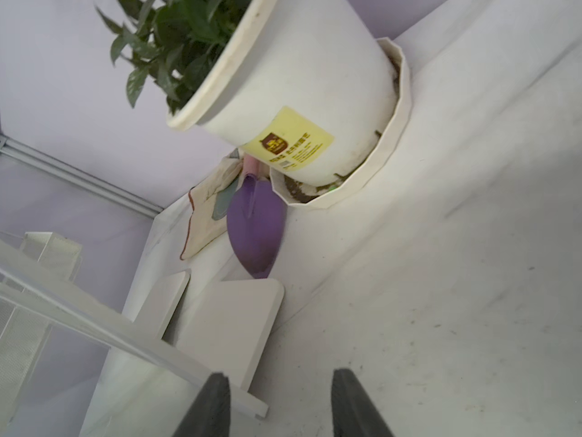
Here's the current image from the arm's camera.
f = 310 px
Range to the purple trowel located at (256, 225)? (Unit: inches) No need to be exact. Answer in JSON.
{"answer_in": 13}
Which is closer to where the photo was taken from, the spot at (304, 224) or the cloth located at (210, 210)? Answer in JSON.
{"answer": "spot at (304, 224)"}
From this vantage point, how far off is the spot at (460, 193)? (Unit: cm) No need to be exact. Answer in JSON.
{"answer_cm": 19}
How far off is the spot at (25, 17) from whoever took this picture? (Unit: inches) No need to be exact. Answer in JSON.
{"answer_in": 15}
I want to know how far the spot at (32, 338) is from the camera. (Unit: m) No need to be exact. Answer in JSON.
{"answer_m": 0.52}
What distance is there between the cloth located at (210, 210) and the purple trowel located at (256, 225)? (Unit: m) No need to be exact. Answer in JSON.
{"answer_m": 0.18}
